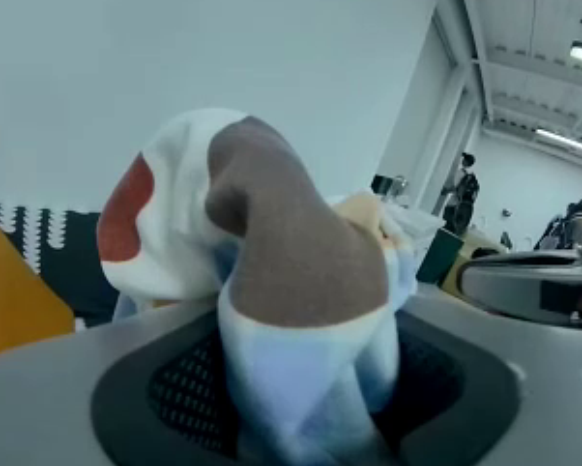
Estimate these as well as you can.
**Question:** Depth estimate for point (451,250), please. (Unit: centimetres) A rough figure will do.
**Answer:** Maybe 278 cm.

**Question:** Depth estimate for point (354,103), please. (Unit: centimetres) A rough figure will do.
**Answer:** Maybe 144 cm.

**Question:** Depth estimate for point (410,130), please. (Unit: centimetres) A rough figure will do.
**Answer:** Maybe 263 cm.

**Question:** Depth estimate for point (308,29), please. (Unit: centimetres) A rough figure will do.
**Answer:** Maybe 98 cm.

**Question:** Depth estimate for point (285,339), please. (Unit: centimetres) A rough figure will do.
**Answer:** Maybe 7 cm.

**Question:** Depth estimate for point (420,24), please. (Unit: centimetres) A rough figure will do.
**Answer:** Maybe 155 cm.

